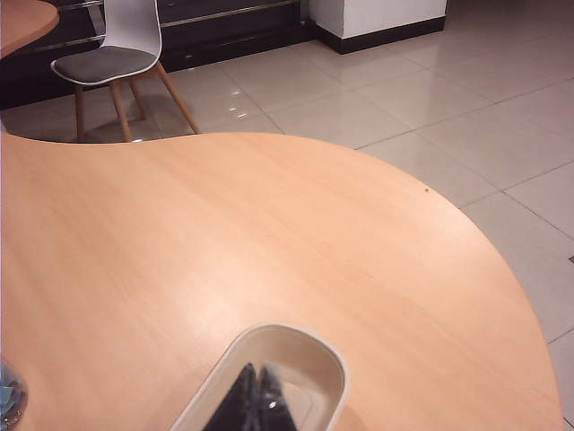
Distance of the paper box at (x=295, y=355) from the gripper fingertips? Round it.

32 cm away.

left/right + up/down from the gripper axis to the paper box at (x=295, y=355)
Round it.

Shift 1 cm right and 25 cm down.

